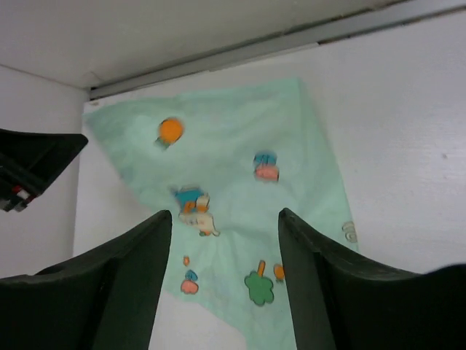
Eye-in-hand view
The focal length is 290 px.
(1) By how much, and which way, is the metal strip off to the side of the gripper? (Unit: centimetres) Count left as positive.
Solution: -19.6
